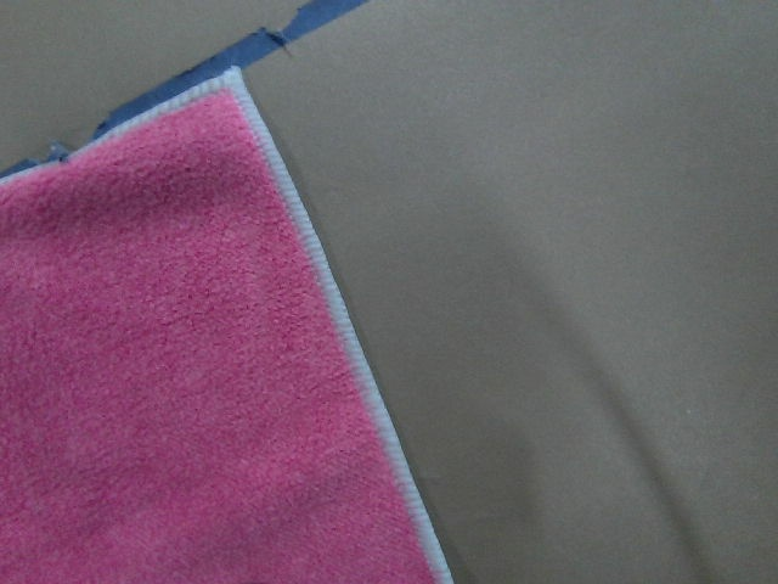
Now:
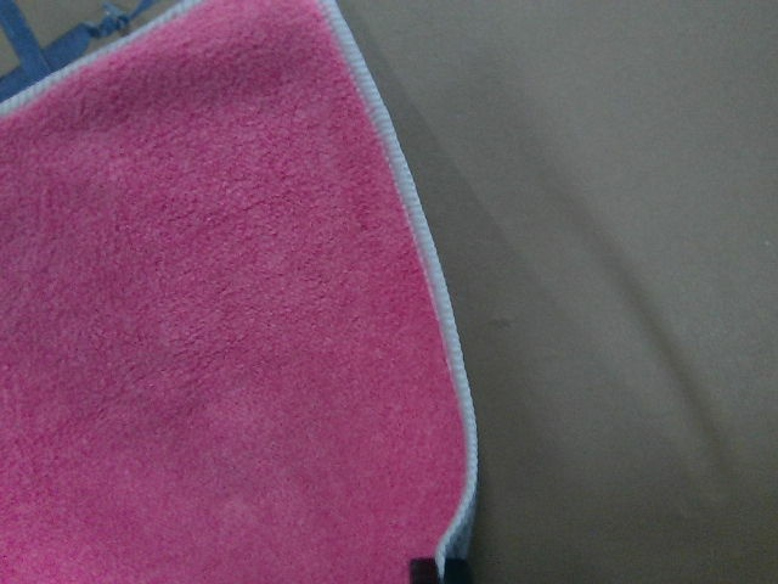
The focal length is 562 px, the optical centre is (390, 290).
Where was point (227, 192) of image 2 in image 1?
[150, 306]
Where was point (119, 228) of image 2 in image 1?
[36, 336]
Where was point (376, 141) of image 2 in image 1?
[307, 267]
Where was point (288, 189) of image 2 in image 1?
[212, 306]
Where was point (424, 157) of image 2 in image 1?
[349, 282]
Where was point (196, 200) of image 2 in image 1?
[118, 312]
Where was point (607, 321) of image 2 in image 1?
[523, 452]
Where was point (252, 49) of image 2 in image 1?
[184, 171]
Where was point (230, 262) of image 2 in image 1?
[147, 378]
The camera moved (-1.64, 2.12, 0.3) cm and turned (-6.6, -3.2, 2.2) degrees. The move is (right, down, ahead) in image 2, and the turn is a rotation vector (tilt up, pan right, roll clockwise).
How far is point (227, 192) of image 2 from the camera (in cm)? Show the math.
Match in image 1: (150, 306)
Lens distortion: small
Without the rotation = (150, 306) rotated by (6.6, 3.2, -2.2) degrees = (185, 250)
Disparity in y = 250 − 192 = 58 px
Pixels from centre = 250 − 290 = -40 px
Depth = (focal length × move down − pixels from centre × move ahead) / disparity = (562 × 2.12 − (-40) × 0.3) / 58 = (1191.44 − (-12)) / 58 = 1203.44 / 58 = 20.7 cm
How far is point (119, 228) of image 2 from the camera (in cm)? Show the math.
Match in image 1: (36, 336)
Lens distortion: small
Without the rotation = (36, 336) rotated by (6.6, 3.2, -2.2) degrees = (80, 283)
Disparity in y = 283 − 228 = 55 px
Pixels from centre = 283 − 290 = -7 px
Depth = (focal length × move down − pixels from centre × move ahead) / disparity = (562 × 2.12 − (-7) × 0.3) / 55 = (1191.44 − (-2.1)) / 55 = 1193.54 / 55 = 21.7 cm
